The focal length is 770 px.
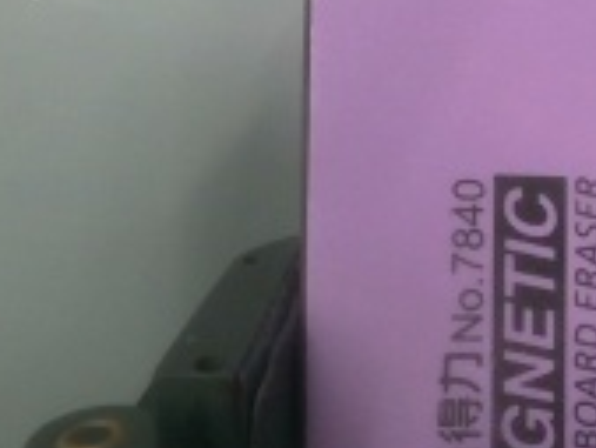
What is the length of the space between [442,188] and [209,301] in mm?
27

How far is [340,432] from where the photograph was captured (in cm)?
7.5

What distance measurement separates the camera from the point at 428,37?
3.22 inches

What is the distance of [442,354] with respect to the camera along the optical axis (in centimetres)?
7.5

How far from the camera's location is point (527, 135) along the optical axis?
78mm

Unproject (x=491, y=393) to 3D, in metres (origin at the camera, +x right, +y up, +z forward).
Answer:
(0.019, -0.017, 0.074)

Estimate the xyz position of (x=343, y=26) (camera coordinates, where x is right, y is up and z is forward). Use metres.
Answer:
(0.005, 0.021, 0.083)

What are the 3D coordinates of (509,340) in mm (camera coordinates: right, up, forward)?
(21, -12, 75)

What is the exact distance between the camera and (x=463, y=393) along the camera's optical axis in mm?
74

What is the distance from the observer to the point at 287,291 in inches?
3.26

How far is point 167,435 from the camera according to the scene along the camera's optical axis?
6.8 cm

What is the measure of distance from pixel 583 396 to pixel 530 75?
0.112ft

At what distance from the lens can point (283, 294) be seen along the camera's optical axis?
82mm

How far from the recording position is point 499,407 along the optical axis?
0.073 metres

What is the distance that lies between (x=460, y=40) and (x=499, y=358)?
34 mm

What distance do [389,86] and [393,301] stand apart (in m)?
0.023

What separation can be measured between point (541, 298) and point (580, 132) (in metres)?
0.018
